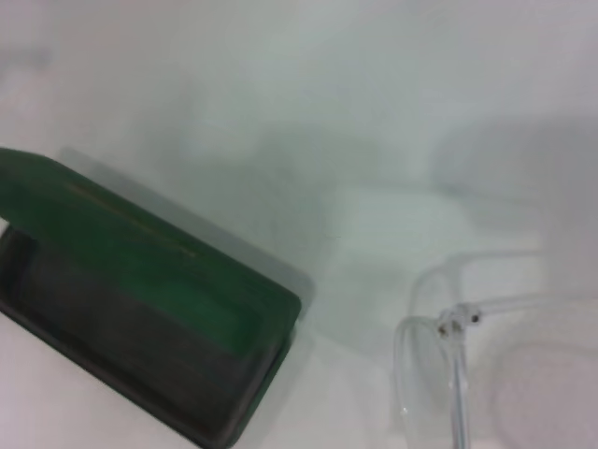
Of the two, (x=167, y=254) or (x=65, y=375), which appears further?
(x=65, y=375)

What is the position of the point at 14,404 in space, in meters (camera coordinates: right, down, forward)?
(-0.151, 0.093, 0.296)

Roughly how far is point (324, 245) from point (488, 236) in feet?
0.26

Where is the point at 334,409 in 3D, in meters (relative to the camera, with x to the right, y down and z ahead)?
(0.014, 0.086, 0.265)

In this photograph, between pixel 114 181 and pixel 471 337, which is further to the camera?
pixel 114 181

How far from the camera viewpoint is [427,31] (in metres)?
0.29

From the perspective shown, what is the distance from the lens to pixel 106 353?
288 millimetres

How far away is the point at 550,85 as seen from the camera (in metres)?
0.28

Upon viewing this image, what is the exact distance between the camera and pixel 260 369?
0.26 meters

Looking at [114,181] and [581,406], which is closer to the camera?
[581,406]

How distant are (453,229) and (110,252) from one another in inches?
6.14

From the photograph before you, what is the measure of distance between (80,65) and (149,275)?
174mm

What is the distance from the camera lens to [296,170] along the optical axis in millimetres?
293

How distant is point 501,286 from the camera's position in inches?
10.35

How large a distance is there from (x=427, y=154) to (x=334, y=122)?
2.00 inches

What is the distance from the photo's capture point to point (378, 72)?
0.30 meters

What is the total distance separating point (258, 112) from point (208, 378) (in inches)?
5.49

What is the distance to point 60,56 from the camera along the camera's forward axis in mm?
338

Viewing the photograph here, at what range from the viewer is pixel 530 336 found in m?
0.26

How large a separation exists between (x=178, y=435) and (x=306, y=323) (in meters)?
0.08

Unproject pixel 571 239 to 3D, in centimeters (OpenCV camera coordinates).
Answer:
(12.2, 0.6, 26.2)
